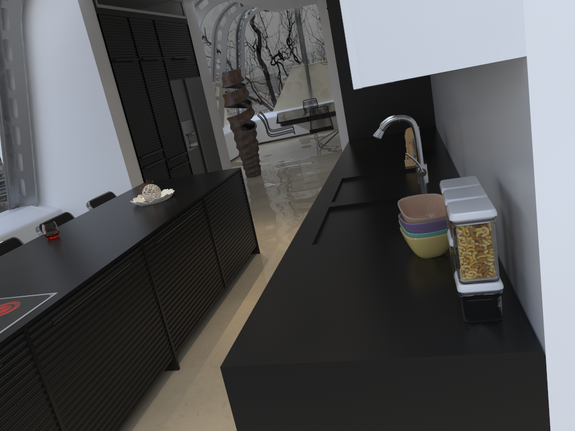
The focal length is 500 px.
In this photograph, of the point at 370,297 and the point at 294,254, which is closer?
the point at 370,297

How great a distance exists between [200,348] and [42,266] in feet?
3.63

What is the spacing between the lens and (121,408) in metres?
2.46

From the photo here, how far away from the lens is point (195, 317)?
3353mm

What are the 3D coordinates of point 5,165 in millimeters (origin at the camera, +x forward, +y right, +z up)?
(5518, -3127, 557)

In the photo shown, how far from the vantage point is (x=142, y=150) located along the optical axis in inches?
224

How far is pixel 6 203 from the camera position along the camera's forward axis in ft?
18.5

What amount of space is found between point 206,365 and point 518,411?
2143mm

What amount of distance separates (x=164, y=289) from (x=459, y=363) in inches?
84.6

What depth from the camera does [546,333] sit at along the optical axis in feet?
3.75

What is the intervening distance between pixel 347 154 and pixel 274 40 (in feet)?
29.5

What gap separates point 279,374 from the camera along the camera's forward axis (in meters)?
1.33

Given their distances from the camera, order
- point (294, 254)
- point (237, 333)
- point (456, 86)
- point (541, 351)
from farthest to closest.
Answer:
1. point (237, 333)
2. point (456, 86)
3. point (294, 254)
4. point (541, 351)

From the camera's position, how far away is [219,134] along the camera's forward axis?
7.90m

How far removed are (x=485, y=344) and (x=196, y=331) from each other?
8.44ft

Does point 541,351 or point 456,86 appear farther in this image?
point 456,86

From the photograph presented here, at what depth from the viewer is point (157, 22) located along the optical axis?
638cm

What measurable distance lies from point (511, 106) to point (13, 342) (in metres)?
1.87

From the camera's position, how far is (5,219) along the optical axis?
17.2ft

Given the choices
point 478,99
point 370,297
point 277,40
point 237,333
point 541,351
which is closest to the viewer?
point 541,351

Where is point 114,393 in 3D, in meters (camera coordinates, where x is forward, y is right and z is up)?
(2.43, -0.85, -0.87)

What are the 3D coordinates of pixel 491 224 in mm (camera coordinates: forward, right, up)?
(1225, 502, -21)

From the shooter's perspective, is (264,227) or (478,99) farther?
(264,227)
